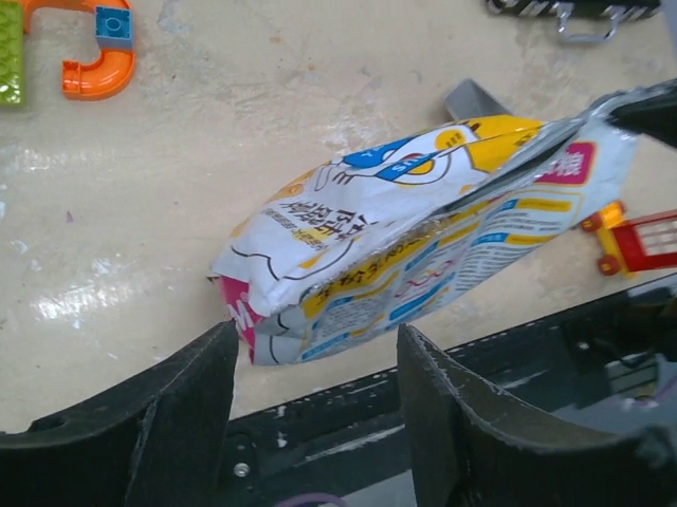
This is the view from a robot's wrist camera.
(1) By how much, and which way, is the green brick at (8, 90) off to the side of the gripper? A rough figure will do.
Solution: 29 cm left.
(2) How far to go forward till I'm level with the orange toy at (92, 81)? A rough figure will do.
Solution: 34 cm.
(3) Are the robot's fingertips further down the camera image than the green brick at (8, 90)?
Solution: Yes.
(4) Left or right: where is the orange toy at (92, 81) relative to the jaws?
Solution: Left.
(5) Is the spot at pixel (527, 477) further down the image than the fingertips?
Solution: Yes.
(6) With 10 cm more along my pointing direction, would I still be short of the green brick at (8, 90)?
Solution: Yes.
